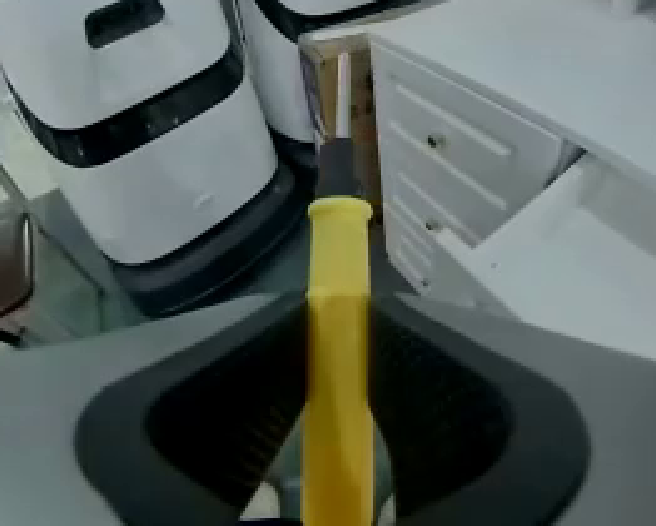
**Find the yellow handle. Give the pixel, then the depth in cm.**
[339, 351], 12.2 centimeters

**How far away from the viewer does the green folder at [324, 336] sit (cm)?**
No green folder in view.

